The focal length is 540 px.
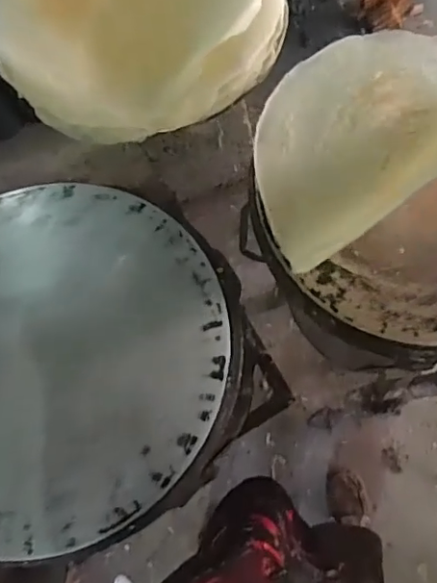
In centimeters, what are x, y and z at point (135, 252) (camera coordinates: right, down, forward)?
(-9.3, -4.8, 65.4)

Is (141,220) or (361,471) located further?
(361,471)

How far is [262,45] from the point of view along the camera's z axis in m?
0.654

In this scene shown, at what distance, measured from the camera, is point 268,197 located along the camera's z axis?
60.8 cm

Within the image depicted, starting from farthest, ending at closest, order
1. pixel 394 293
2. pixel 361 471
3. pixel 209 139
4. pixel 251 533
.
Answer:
pixel 361 471 > pixel 209 139 > pixel 251 533 > pixel 394 293

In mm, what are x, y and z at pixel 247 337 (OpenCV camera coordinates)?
(65, 88, 1090)

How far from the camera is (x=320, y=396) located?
54.10 inches

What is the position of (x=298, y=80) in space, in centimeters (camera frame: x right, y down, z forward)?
(10.0, -26.1, 63.4)

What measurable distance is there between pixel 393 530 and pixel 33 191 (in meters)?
1.114

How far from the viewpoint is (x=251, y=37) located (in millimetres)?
652

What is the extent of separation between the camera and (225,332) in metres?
0.617

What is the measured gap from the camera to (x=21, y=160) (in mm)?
1555

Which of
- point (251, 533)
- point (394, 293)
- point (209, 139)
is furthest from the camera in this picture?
point (209, 139)

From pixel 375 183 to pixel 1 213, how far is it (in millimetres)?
441

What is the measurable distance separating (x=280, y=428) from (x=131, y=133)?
0.899 metres

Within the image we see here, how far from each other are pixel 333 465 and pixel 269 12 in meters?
1.046

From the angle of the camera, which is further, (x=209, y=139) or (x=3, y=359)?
(x=209, y=139)

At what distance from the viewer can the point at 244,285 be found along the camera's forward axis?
1442 millimetres

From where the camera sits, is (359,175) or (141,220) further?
(141,220)

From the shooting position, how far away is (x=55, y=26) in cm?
67.2

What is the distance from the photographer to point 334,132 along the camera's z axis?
2.017 feet

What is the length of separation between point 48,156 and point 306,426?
1.006 metres

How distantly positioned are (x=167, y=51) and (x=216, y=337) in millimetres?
362
